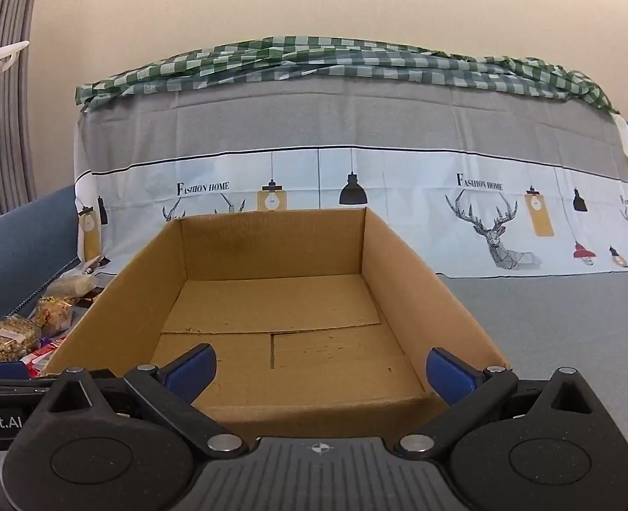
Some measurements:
For the green checked cloth @ 325,62 versus point 426,346, the deeper object is the green checked cloth @ 325,62.
Judging by eye, point 232,130 is 0.656 m from the camera.
In the depth comparison of point 421,168 and point 363,378, the closer one is point 363,378.
Looking through the camera, point 586,224 is about 0.611 m away.
